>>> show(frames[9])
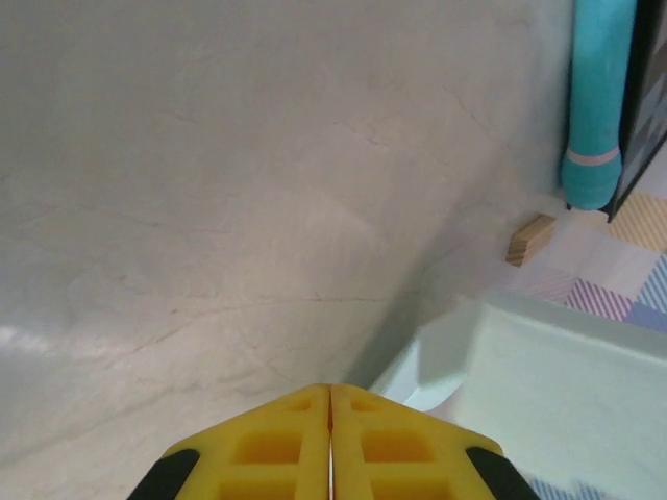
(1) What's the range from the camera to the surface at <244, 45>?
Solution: 126 mm
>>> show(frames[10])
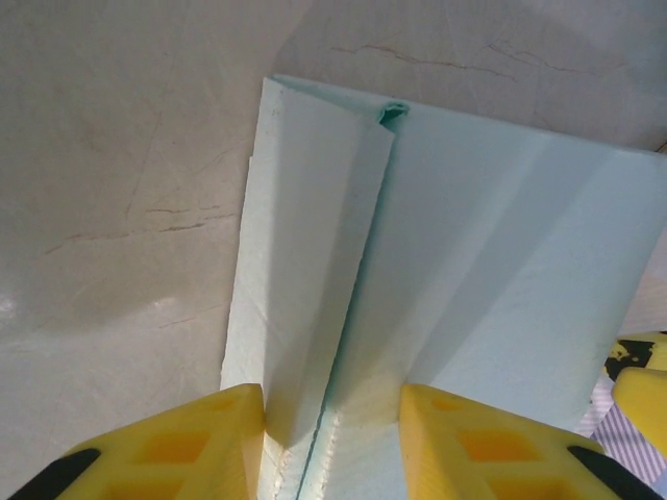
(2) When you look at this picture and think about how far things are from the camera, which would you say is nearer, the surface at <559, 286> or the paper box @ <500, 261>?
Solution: the paper box @ <500, 261>
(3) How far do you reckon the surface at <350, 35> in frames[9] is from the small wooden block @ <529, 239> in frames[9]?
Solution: 271 mm
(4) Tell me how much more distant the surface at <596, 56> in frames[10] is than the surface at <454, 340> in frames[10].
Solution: 52 mm
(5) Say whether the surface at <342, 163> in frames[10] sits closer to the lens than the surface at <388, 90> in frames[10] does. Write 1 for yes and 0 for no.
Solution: 1
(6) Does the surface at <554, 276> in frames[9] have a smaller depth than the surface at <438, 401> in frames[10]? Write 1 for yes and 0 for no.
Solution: 0
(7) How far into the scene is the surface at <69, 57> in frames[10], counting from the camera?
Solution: 69 mm
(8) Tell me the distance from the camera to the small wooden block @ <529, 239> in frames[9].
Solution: 354 mm
